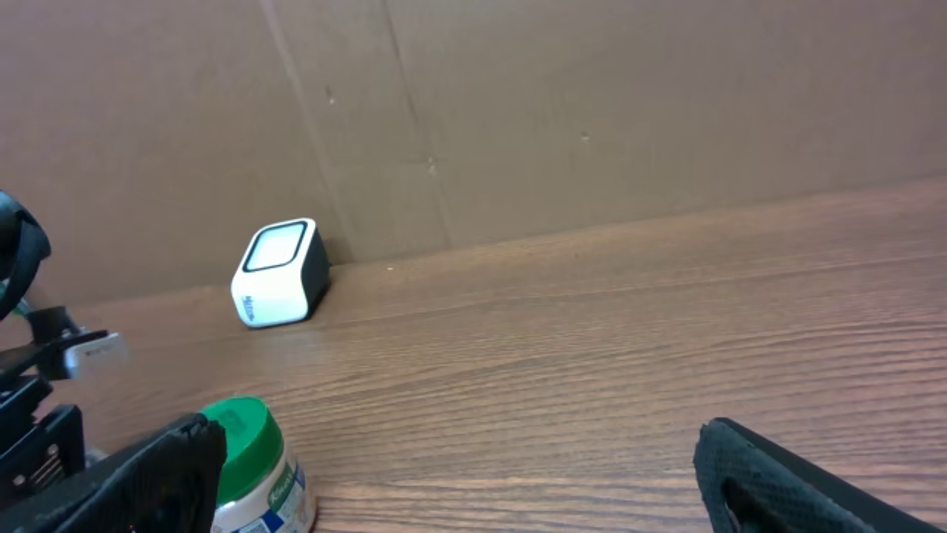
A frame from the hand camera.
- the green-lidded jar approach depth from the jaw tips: 114mm
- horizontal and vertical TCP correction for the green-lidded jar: left 114mm, down 156mm
